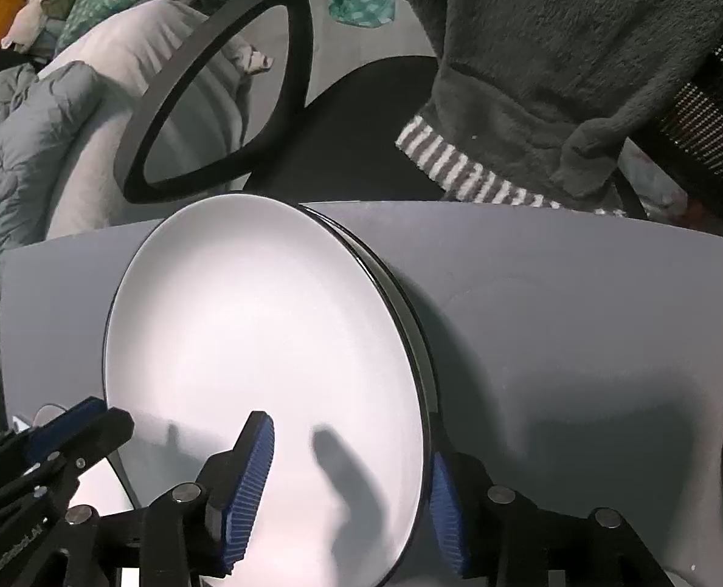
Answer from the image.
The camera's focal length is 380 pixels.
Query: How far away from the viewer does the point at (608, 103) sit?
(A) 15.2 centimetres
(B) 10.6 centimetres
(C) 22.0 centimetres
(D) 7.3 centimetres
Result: (C)
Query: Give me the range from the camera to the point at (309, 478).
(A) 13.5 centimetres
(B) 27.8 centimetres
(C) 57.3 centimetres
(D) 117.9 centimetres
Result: (A)
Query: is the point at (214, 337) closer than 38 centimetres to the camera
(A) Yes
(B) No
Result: (A)
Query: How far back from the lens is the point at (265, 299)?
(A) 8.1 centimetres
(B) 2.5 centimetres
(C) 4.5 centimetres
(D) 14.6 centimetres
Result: (D)
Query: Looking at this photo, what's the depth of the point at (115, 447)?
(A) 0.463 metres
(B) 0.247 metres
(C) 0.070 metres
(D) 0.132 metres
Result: (D)
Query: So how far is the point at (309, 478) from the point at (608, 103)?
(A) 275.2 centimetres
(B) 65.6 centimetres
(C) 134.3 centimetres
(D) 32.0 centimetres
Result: (D)
